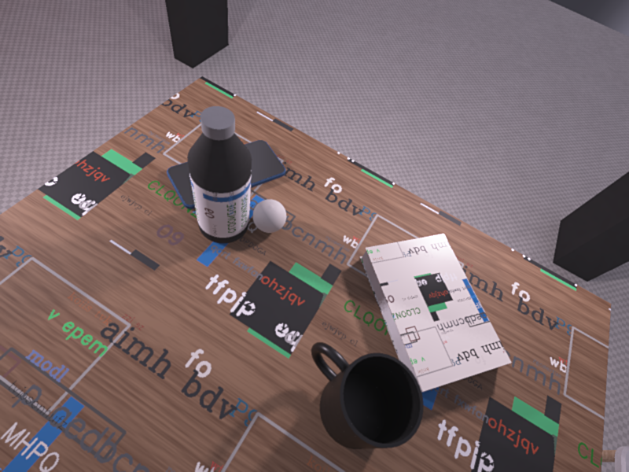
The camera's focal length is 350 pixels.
Q1. I need the depth offset of the book near (x=432, y=311) relative to the bottle near (x=220, y=177), please. In millimetres, please.
A1. 79 millimetres

Q2. Say the depth of the spot at pixel (x=57, y=282). In millimetres, please.
A2. 386 millimetres

Q3. Going by depth from the camera, is the spot at pixel (x=214, y=400) the nearer one relative to the ball near (x=269, y=215)?
A3. yes

Q4. Distance between the book near (x=432, y=311) and the spot at pixel (x=57, y=282) please
In millimetres, please.
A4. 425 millimetres

